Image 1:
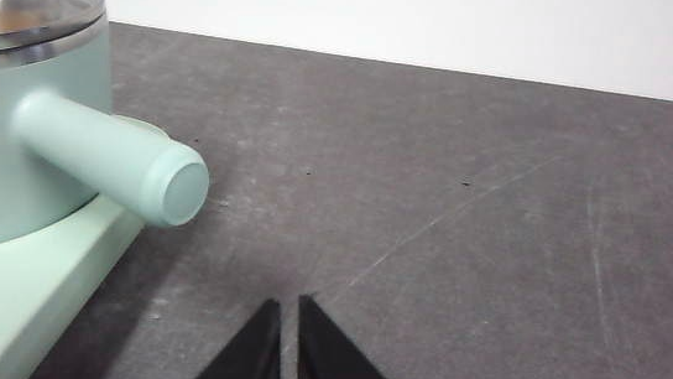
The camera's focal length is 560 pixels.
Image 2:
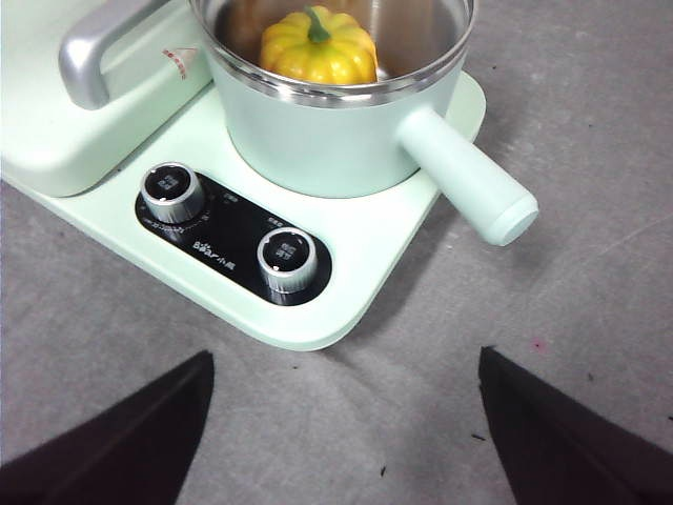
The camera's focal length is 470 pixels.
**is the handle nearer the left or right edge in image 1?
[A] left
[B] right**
A

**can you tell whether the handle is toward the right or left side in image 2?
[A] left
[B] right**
B

